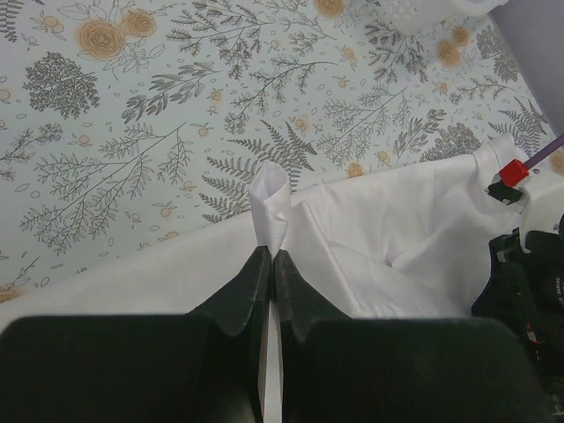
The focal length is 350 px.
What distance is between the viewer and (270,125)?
0.368 metres

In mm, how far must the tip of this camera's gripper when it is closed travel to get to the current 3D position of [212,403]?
112

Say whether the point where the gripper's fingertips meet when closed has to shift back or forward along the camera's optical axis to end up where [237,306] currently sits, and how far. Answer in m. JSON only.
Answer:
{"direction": "back", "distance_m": 0.065}

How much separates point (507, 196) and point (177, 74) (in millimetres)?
335

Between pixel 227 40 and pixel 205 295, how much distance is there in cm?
26.4

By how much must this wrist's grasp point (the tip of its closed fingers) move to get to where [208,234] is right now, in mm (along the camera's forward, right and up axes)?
(177, -61, -1)

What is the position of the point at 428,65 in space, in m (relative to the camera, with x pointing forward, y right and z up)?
(0.451, 0.203, 0.196)

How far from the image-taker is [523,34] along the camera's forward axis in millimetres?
523

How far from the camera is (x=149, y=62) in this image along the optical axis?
13.24 inches

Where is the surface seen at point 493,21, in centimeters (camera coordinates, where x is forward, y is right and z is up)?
(50.5, 32.4, 28.6)

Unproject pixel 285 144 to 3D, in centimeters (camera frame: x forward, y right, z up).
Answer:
(37.1, 1.2, 7.5)

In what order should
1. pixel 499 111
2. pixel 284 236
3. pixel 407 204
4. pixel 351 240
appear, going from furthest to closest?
pixel 499 111
pixel 407 204
pixel 351 240
pixel 284 236

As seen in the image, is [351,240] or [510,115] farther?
[510,115]

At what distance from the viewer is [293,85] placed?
383 mm

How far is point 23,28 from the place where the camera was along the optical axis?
0.305 metres

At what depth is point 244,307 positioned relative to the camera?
8.2cm

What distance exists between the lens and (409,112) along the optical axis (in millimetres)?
431

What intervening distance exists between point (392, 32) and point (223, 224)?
0.333m

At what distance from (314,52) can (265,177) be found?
0.954 feet

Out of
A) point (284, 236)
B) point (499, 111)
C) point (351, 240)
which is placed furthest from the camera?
point (499, 111)

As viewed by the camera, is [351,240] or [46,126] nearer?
[46,126]

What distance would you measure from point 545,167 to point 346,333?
2.002 ft

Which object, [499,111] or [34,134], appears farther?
[499,111]

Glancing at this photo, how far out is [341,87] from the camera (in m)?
0.403

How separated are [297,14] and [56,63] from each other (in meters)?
0.258

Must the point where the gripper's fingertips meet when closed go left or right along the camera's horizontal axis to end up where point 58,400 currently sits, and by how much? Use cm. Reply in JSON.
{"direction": "left", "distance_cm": 1.7}

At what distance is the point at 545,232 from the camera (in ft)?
0.991
